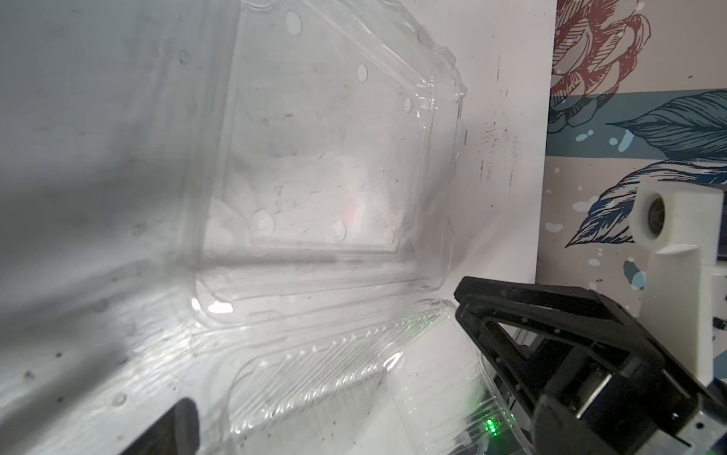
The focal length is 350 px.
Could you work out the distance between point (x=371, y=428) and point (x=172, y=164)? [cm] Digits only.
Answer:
19
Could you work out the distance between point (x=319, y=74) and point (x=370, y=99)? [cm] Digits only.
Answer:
4
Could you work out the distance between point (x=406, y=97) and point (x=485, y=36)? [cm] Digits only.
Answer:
13
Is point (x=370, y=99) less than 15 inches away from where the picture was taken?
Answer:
Yes.
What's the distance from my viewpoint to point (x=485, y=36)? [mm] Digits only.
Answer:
282
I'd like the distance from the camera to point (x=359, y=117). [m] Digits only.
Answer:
0.17
